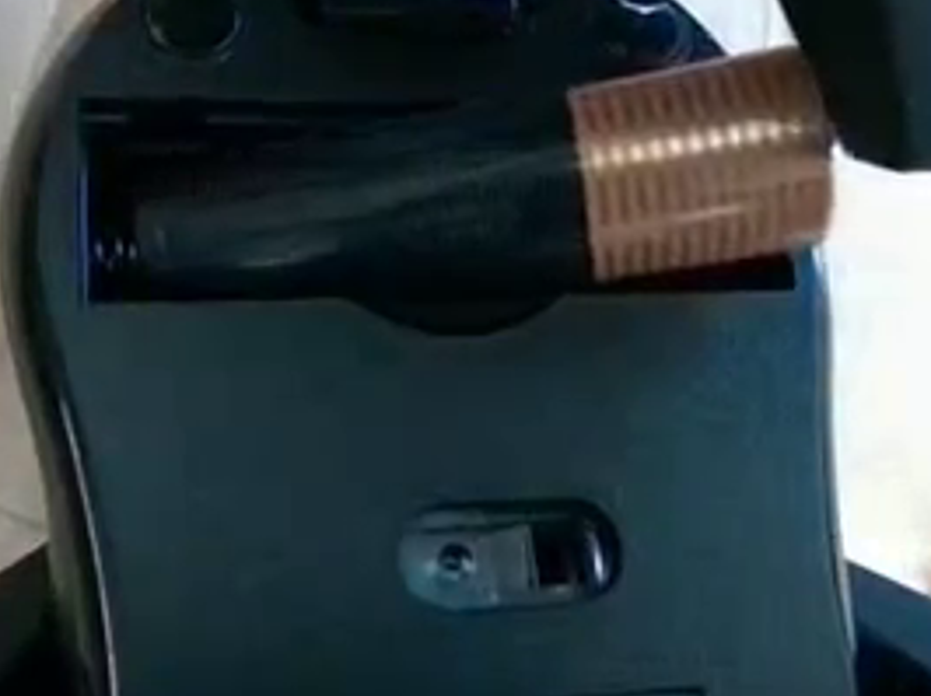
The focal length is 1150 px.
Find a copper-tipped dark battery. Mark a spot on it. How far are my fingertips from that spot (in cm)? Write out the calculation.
Where the fingertips would meet: at (459, 583), depth ≈ 10.9 cm
Copper-tipped dark battery: at (638, 176), depth ≈ 7.5 cm
Ahead = object depth - fingertip depth = 7.5 - 10.9 = -3.4 cm
Right of the fingertips ≈ 0.9 cm
Down from the fingertips ≈ -3.2 cm
Distance = √(ahead² + right² + down²) = √((-3.4)² + 0.9² + (-3.2)²) = 4.8 cm
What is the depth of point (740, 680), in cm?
7.1
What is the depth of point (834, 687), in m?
0.07
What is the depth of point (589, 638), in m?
0.07
